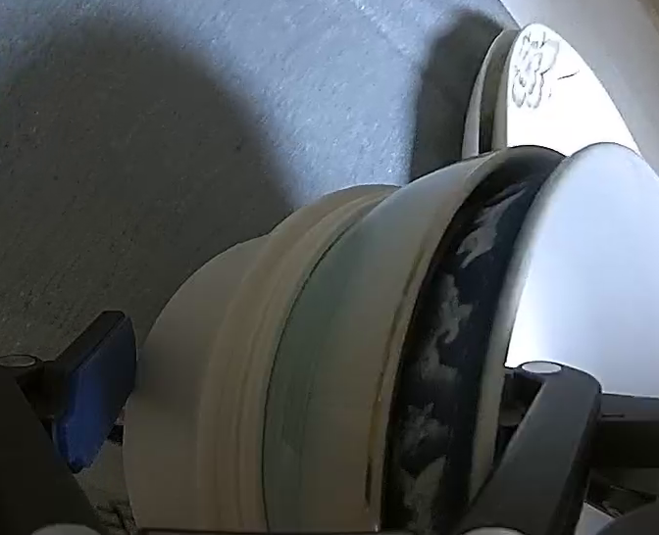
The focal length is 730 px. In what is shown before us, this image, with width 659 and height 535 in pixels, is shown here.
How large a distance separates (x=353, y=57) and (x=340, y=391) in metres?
0.207

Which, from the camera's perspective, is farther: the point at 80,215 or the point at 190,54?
the point at 190,54

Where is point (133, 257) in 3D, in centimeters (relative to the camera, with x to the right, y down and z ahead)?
(-5.3, -0.2, 19.8)

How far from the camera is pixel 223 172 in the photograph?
0.748 feet

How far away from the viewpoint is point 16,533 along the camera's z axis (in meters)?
0.064

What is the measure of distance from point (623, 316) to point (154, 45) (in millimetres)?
157

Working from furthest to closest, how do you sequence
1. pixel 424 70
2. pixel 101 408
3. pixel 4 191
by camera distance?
pixel 424 70 > pixel 4 191 > pixel 101 408

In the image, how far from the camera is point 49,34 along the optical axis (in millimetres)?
185

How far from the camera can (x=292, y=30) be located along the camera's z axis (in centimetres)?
26.5

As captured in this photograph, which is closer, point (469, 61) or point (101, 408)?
point (101, 408)

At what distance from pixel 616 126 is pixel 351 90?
0.725 feet

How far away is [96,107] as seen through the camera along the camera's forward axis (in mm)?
195

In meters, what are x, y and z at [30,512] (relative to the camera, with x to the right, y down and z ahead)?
(-0.030, 0.026, 0.068)

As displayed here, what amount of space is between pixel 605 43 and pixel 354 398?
0.559m

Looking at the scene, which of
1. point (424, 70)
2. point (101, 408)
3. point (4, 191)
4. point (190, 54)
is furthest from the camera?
point (424, 70)

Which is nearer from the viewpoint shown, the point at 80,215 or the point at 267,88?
the point at 80,215

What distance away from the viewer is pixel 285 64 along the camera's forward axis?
0.259 metres

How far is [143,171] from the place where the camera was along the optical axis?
0.204 meters

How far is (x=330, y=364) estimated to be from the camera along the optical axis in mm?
117

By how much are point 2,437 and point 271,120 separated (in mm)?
183

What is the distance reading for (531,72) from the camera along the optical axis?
360 millimetres

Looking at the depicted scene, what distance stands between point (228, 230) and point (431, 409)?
0.434 ft

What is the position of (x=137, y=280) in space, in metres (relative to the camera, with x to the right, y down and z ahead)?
(-0.052, 0.004, 0.197)
